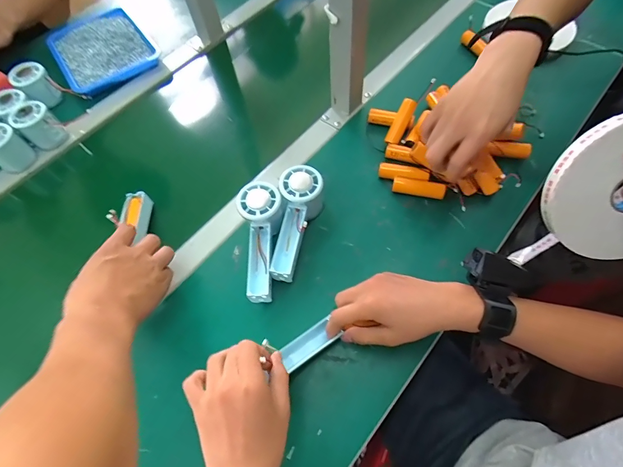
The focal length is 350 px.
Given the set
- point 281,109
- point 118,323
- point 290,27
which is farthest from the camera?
point 281,109

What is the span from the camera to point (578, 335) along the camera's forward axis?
350mm

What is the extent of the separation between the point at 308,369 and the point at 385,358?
9.1 cm

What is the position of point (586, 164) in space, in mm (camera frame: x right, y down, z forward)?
(267, -67, 336)

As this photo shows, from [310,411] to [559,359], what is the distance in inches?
10.80

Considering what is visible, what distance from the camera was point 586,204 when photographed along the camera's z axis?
1.172ft

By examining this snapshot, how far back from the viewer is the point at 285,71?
149.3 cm

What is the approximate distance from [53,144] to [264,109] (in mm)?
1032

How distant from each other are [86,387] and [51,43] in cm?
79.6

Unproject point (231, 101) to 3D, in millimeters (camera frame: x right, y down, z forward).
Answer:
(-195, -323, 844)

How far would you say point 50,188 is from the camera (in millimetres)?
629

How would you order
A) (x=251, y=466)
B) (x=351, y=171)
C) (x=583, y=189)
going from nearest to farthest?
1. (x=251, y=466)
2. (x=583, y=189)
3. (x=351, y=171)

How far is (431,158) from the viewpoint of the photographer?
1.329 feet

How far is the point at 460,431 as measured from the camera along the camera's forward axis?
440mm

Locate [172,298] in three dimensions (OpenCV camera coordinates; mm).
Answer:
(-189, 88, 472)

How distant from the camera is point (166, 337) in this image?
0.45 m

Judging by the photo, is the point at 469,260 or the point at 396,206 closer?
the point at 469,260

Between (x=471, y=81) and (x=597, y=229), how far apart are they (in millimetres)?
209

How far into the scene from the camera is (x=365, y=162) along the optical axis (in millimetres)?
533

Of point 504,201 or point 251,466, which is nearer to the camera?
point 251,466

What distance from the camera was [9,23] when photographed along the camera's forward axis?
654 mm

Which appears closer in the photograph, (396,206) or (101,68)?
(396,206)

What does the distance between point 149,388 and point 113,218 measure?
0.23 meters
